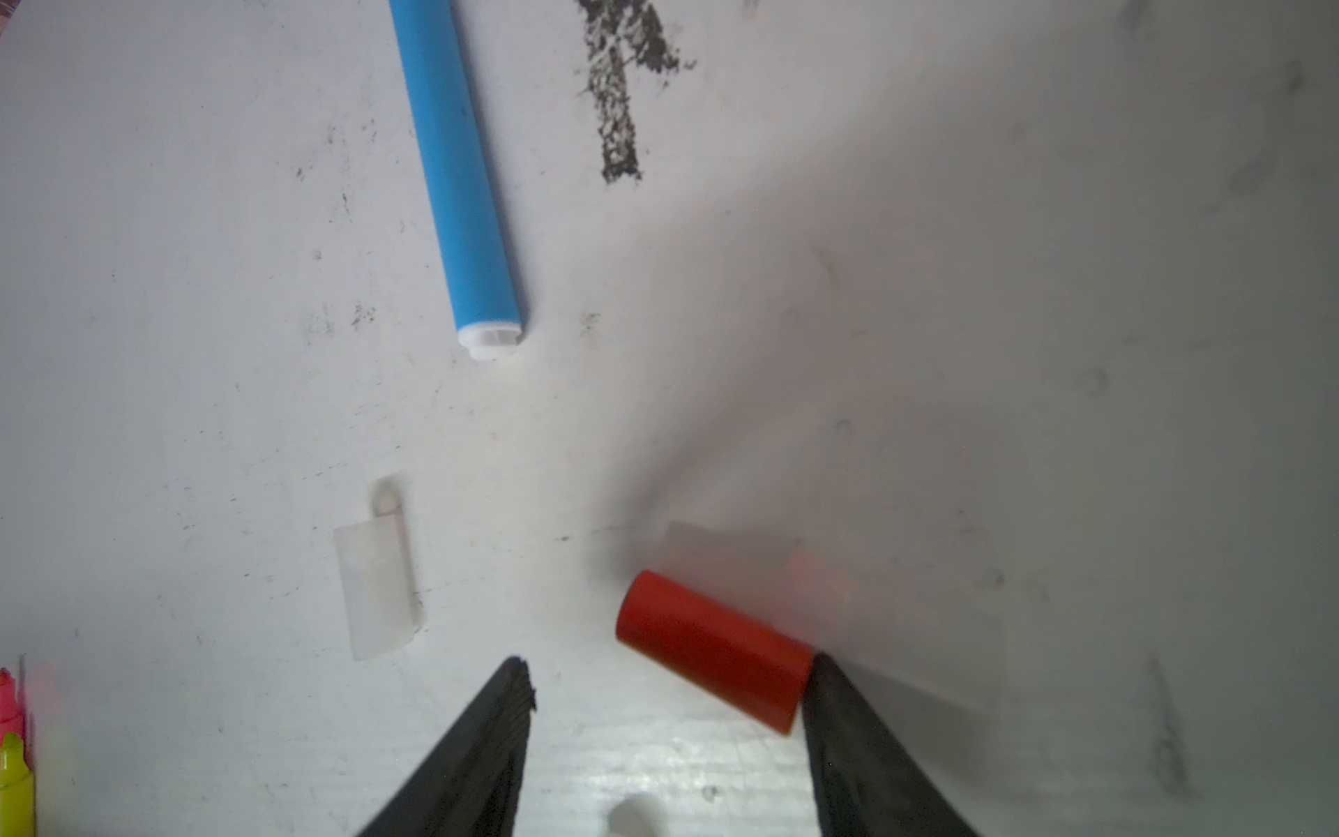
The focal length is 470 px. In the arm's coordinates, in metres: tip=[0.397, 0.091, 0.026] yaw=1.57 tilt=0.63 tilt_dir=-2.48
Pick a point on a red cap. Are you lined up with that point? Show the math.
Red cap: at (699, 637)
Spot straight below the gripper: (670, 670)
Error right in the image ≈ 0.006 m
Error up in the image ≈ 0.007 m
Image right, in the arm's axes = (cos(yaw), sin(yaw)) = (cos(1.57), sin(1.57)) = (0.001, 1.000)
Image up, in the arm's axes = (-sin(yaw), cos(yaw)) = (-1.000, 0.001)
Move = error right · image right + error up · image up = 0.006 · (0.001, 1.000) + 0.007 · (-1.000, 0.001) = (-0.007, 0.006) m
New position = tip + move = (0.397, 0.091) + (-0.007, 0.006) = (0.390, 0.097) m
Length of the move = √((-0.007)² + 0.006²) = 0.009 m
Lined up (within 0.02 m)? 0.009 < 0.02, so yes
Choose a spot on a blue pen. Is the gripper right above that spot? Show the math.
Blue pen: at (481, 289)
Spot straight below the gripper: (670, 670)
Error right in the image ≈ -0.046 m
Error up in the image ≈ 0.079 m
Image right, in the arm's axes = (cos(yaw), sin(yaw)) = (cos(1.57), sin(1.57)) = (0.001, 1.000)
Image up, in the arm's axes = (-sin(yaw), cos(yaw)) = (-1.000, 0.001)
Move = error right · image right + error up · image up = -0.046 · (0.001, 1.000) + 0.079 · (-1.000, 0.001) = (-0.079, -0.046) m
New position = tip + move = (0.397, 0.091) + (-0.079, -0.046) = (0.318, 0.045) m
Length of the move = √((-0.079)² + (-0.046)²) = 0.091 m
Lined up (within 0.02 m)? 0.091 ≥ 0.02, so no
